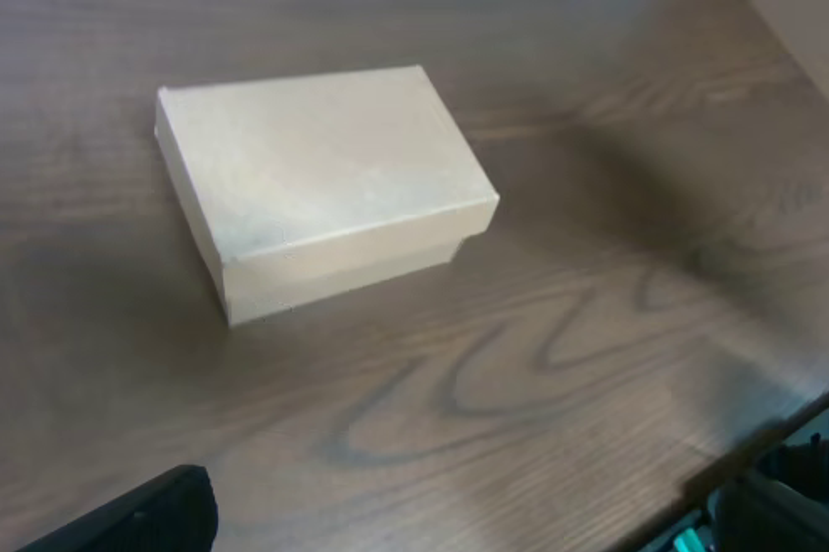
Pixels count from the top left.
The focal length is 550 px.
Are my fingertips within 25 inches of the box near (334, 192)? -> Yes
